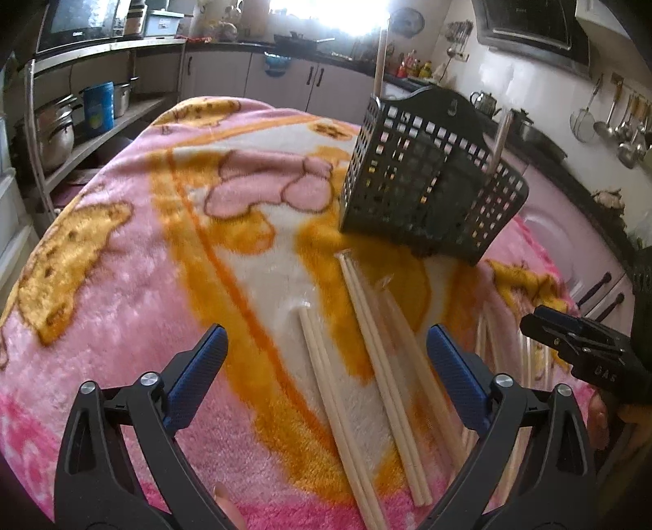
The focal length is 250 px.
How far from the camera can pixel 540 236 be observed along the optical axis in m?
0.453

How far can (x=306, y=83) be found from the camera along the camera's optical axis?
1.252 metres

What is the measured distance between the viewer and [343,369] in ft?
0.468

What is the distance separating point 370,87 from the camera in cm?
130.7

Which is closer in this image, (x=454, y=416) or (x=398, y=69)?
(x=454, y=416)

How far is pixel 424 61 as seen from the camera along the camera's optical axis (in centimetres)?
141.3

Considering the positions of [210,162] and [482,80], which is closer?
[210,162]

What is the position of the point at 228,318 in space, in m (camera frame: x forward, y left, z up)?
(0.146, 0.060, -0.036)

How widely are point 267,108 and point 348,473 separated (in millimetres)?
599

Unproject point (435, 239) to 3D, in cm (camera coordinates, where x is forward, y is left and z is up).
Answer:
(24.2, -11.4, 2.1)

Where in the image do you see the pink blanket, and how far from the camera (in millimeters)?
(122, 253), 148 millimeters

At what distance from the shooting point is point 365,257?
21.5 centimetres

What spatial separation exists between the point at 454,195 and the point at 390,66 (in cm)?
197.6

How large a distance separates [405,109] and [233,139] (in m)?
0.242

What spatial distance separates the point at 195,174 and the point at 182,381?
23.8cm

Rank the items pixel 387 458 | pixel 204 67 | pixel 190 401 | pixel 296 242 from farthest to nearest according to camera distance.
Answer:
pixel 204 67, pixel 296 242, pixel 387 458, pixel 190 401

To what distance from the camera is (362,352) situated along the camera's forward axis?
154mm

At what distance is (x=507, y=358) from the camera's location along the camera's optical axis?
17.7cm
